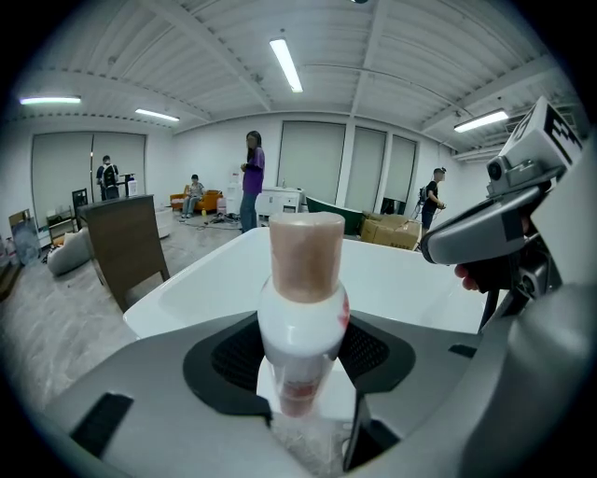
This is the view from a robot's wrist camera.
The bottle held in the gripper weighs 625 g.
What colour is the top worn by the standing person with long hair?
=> Purple
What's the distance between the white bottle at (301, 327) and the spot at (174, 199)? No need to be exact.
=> 17 feet
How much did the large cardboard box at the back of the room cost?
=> The photo doesn't show what the box cost, so I can't tell.
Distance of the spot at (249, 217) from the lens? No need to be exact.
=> 6 feet
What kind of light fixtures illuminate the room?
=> The room is lit by long, bright strip lights on the ceiling.
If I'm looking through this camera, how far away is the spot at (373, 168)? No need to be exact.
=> 10 feet
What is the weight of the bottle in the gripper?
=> 625 g
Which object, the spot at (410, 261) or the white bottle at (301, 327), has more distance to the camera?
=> The spot at (410, 261)
